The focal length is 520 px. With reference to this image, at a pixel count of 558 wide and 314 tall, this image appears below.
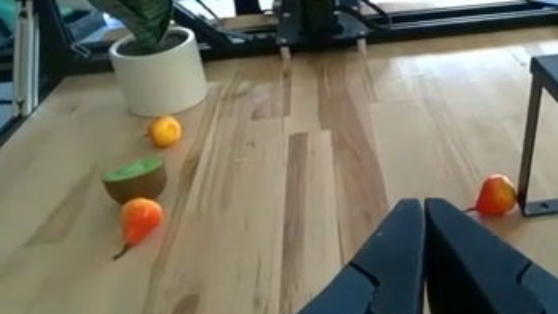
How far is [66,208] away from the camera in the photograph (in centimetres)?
51.0

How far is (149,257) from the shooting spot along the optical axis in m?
0.434

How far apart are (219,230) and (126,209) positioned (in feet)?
0.245

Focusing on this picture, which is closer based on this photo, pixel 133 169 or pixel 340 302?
pixel 340 302

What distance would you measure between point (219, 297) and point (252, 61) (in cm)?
41.7

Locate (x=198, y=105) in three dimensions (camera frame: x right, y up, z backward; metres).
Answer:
(-0.092, 0.062, -0.643)

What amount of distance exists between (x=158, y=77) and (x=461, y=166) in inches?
13.80

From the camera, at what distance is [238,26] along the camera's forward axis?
833 millimetres

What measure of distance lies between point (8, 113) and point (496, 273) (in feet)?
2.437

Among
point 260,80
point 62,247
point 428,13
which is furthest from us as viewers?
point 428,13

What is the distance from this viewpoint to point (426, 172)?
0.460 metres

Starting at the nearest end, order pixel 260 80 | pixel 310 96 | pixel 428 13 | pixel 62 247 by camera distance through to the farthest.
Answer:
1. pixel 62 247
2. pixel 310 96
3. pixel 260 80
4. pixel 428 13

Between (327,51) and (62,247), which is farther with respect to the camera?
(327,51)

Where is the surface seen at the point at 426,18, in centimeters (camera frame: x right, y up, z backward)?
(22.5, 21.3, -75.7)

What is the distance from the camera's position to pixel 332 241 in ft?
1.347

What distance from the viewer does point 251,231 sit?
438mm

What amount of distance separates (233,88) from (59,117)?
20.5cm

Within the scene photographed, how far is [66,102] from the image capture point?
70.7cm

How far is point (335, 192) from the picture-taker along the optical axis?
46.0cm

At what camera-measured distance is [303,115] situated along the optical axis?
0.585 metres

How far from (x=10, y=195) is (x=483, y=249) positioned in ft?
1.788

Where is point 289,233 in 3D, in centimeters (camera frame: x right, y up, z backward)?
(1.0, -6.1, -42.7)

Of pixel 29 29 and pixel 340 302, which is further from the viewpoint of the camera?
pixel 29 29
